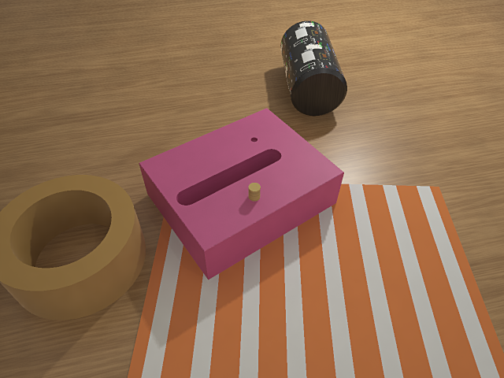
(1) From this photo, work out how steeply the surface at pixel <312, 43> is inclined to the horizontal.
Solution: 5°
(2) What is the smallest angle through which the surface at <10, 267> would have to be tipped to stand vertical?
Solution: 90°
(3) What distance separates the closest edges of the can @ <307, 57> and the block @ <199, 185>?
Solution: 2 in
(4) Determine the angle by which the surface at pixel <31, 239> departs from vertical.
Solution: 0°
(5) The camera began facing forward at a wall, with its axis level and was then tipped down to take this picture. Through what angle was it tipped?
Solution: 48°
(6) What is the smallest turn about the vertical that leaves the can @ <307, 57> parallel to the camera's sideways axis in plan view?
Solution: 87°
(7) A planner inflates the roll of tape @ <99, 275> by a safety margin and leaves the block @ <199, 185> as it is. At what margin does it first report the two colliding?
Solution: 1 in
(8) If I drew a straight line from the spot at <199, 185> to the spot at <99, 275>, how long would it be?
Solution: 4 in
